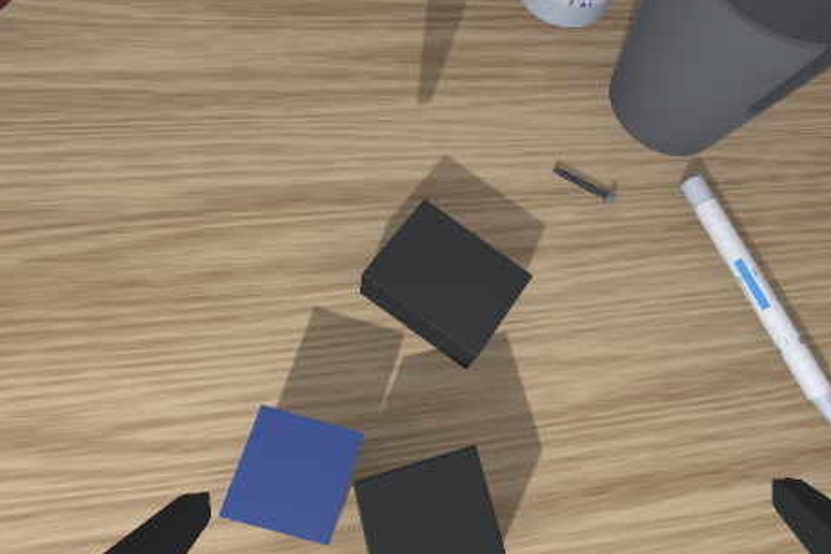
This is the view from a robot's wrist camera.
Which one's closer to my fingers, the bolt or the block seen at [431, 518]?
The block.
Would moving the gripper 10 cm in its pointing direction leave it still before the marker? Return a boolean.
True
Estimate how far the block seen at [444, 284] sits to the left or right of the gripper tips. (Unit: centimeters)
Left: 1.5 cm.
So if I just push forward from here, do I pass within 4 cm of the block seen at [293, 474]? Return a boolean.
False
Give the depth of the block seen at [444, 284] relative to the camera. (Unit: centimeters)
23.6 cm.
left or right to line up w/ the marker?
Right.
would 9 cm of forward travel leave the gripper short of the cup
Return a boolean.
True
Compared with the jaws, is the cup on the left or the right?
Right.
